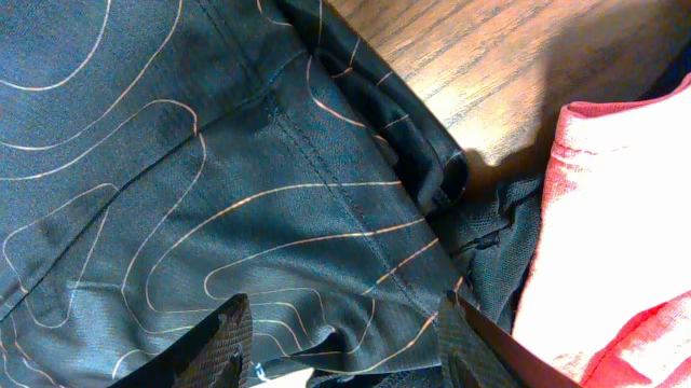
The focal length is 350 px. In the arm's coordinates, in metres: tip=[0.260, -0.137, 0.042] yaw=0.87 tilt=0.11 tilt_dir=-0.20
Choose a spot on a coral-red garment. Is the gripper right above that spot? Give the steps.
Coral-red garment: at (603, 318)
Spot straight below the gripper: (336, 228)
Gap right in the picture ≈ 0.125 m
Gap up in the picture ≈ -0.057 m
Picture right, in the arm's axes = (cos(yaw), sin(yaw)) = (cos(0.87), sin(0.87)) = (0.645, 0.764)
Picture up, in the arm's axes = (-sin(yaw), cos(yaw)) = (-0.764, 0.645)
Move = gap right * picture right + gap up * picture up = 0.125 * (0.645, 0.764) + (-0.057) * (-0.764, 0.645) = (0.124, 0.059) m
Goal = tip + move = (0.260, -0.137) + (0.124, 0.059) = (0.384, -0.078) m
Distance to move = sqrt(0.124^2 + 0.059^2) = 0.137 m
Lined up (within 0.02 m)? 0.137 >= 0.02, so no
